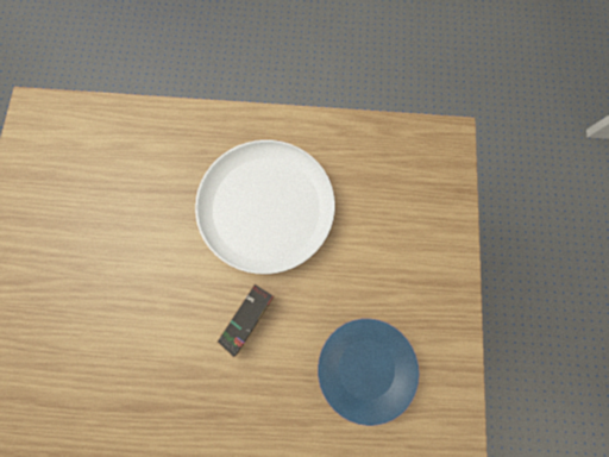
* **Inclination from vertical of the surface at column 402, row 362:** 67°
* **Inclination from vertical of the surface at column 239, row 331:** 51°
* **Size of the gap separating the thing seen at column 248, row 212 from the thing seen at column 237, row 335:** 2.9 centimetres
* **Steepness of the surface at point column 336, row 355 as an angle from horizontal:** 22°
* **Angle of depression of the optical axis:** 77°
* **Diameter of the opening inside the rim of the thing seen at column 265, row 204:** 26.8 centimetres
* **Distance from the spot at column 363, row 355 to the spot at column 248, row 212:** 35.9 centimetres
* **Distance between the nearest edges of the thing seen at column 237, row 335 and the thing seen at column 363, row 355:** 12.7 centimetres
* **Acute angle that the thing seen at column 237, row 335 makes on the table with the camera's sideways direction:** 58°
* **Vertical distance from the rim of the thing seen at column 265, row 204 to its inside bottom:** 2.8 centimetres
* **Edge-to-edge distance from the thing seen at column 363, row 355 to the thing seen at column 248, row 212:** 14.0 centimetres
